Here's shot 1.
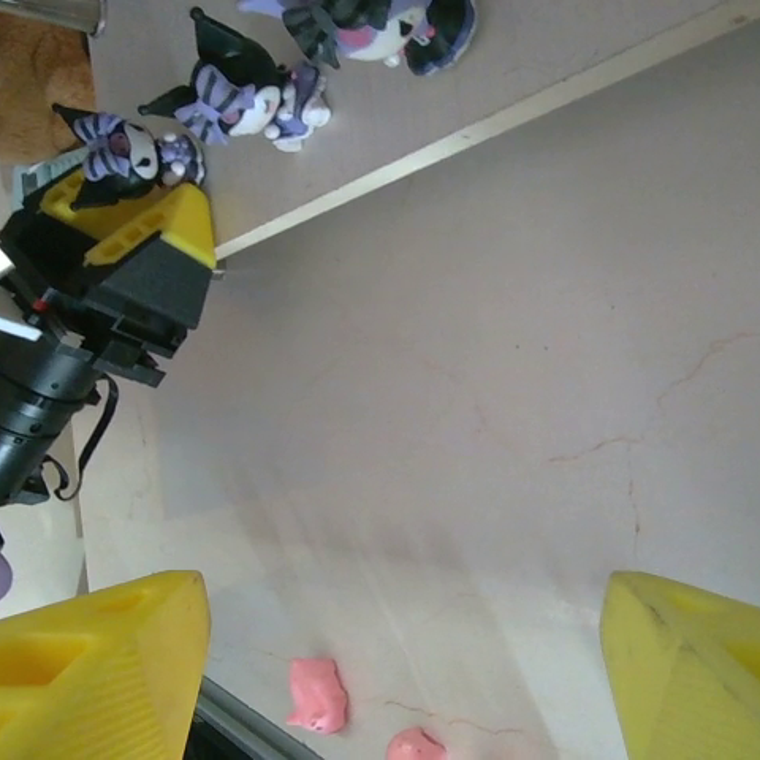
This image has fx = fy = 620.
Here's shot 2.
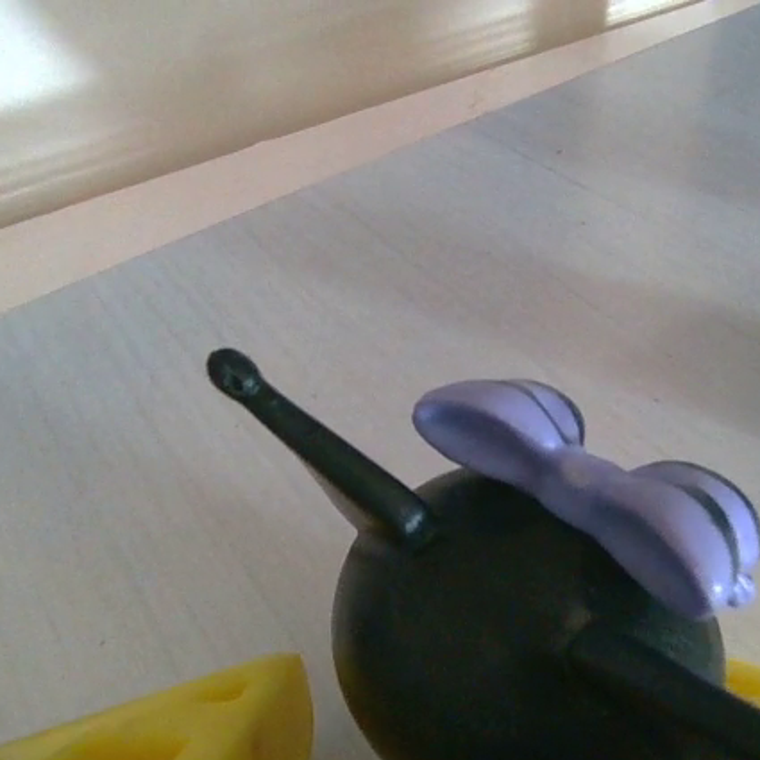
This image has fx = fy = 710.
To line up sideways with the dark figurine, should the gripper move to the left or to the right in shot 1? Left.
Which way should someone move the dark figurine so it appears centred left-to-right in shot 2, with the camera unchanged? Left.
